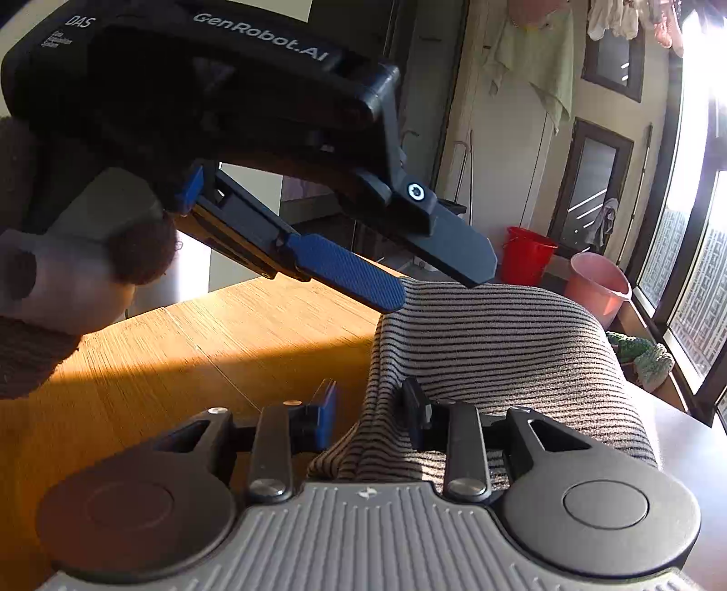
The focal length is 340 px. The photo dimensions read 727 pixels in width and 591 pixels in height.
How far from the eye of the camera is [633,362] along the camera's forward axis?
3.748 feet

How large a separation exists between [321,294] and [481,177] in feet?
6.597

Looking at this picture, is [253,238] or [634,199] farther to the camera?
[634,199]

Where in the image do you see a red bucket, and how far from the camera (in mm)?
(527, 255), 1852 mm

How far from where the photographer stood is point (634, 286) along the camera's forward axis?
5.721 feet

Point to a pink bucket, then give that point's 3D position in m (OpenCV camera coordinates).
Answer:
(595, 291), at (1.194, -0.077, 1.476)

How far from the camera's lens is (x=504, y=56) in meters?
1.414

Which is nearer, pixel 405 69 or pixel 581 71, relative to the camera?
pixel 405 69

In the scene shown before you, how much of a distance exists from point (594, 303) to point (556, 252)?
678mm

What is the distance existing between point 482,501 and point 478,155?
2.265 m

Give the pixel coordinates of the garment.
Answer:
(491,337)

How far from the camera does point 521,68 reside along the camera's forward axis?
1.415 m

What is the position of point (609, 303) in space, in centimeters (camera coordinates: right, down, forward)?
(127.8, -1.5, 145.6)

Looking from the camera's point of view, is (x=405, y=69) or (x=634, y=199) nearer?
(x=405, y=69)

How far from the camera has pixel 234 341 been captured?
259mm

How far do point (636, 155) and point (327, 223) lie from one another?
7.186 ft

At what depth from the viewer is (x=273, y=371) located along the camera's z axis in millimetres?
241

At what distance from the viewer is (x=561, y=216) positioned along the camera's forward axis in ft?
6.479

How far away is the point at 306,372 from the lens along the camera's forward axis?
0.246m

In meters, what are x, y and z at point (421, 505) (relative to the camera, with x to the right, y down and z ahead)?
(0.010, 0.037, 0.054)
